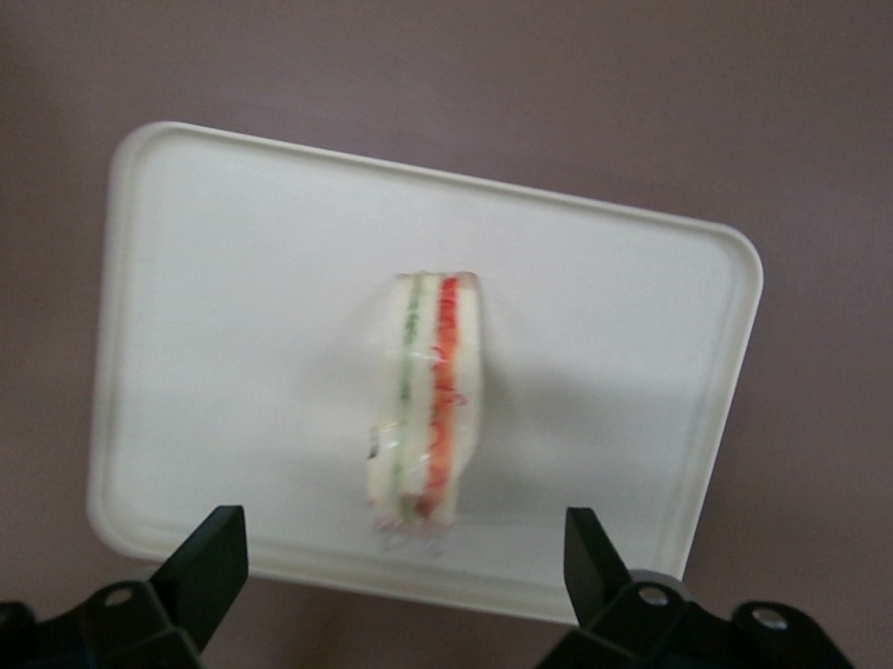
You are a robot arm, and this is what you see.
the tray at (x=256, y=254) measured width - 0.27 meters
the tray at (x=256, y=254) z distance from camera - 0.32 meters
